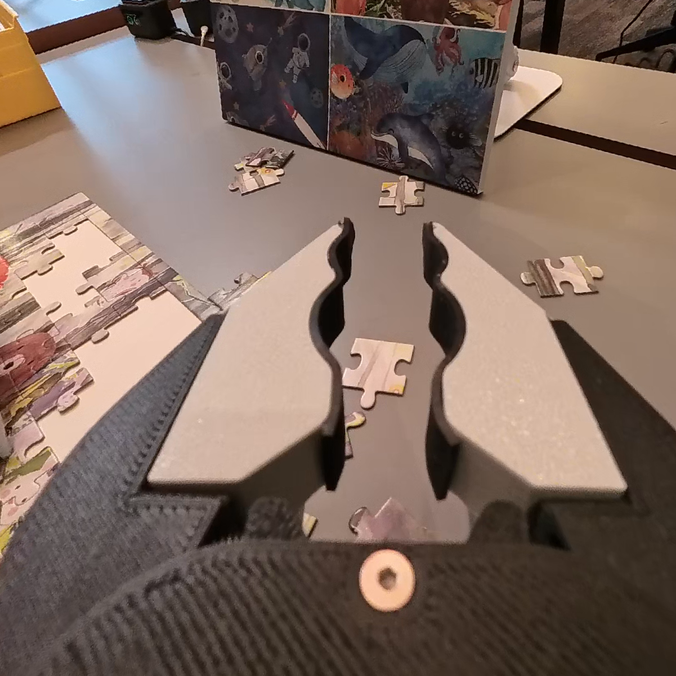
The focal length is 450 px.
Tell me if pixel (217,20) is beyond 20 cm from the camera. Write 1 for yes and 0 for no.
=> 1
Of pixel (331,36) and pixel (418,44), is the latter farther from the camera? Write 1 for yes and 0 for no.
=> 0
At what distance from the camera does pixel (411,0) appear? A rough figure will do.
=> 28 cm
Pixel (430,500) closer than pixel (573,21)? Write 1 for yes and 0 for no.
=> 1
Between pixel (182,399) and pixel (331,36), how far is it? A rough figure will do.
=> 36 cm
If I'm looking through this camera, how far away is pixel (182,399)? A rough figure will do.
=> 8 cm
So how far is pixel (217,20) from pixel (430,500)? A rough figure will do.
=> 45 cm
